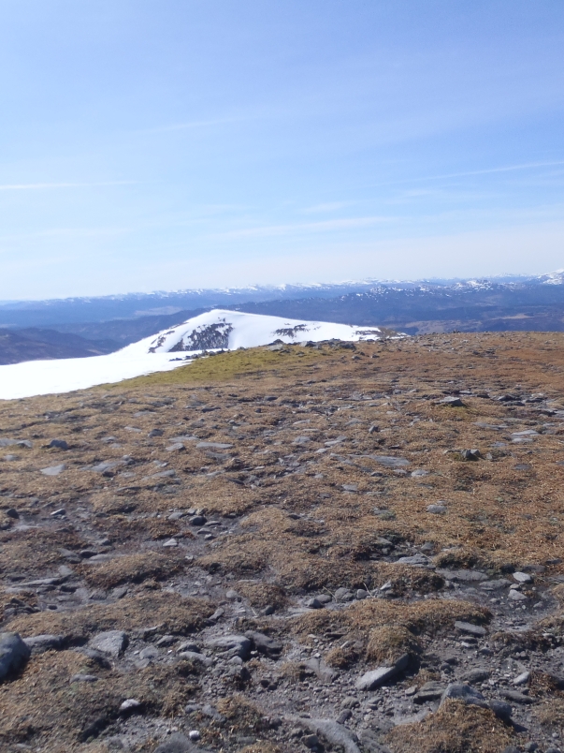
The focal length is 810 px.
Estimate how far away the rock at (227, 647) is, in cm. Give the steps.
Edges: (205, 640), (252, 651)
Physical size ≈ 22.9 cm
Size in the image = √((252 - 205)² + (651 - 640)²) = 48 px
Depth = focal length × physical size / size in the image = 810 × 22.9 / 48 = 386.4 cm
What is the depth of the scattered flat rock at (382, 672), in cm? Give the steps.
Edges: (355, 687), (409, 660)
Physical size ≈ 26.7 cm
Size in the image = √((409 - 355)² + (687 - 660)²) = 60 px
Depth = focal length × physical size / size in the image = 810 × 26.7 / 60 = 360.4 cm
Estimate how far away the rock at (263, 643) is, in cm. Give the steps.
Edges: (244, 633), (280, 652)
Physical size ≈ 19.8 cm
Size in the image = √((280 - 244)² + (652 - 633)²) = 41 px
Depth = focal length × physical size / size in the image = 810 × 19.8 / 41 = 391.2 cm
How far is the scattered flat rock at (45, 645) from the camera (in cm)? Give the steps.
Edges: (27, 645), (68, 638)
Physical size ≈ 20.8 cm
Size in the image = √((68 - 27)² + (645 - 638)²) = 42 px
Depth = focal length × physical size / size in the image = 810 × 20.8 / 42 = 401.1 cm
